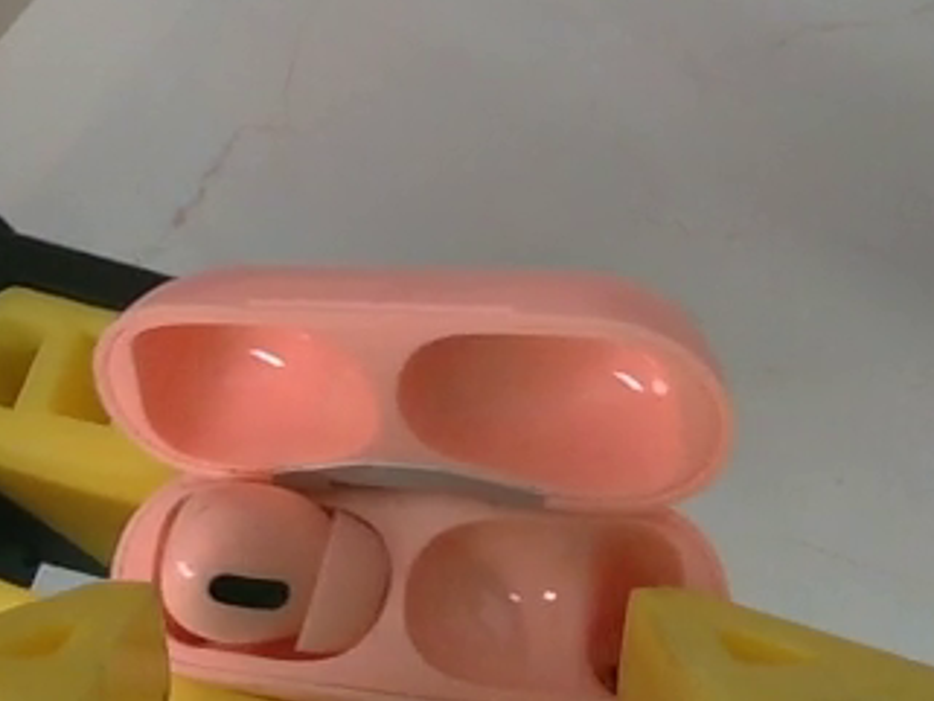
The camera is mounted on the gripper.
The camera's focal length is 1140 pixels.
<question>Would turning the camera left reduce the error in centring the earbud at <263, 565>?</question>
<answer>Yes.</answer>
<question>If I add a logo on one half, which half makes it overlap the earbud at <263, 565>, right or left?</question>
<answer>Left.</answer>
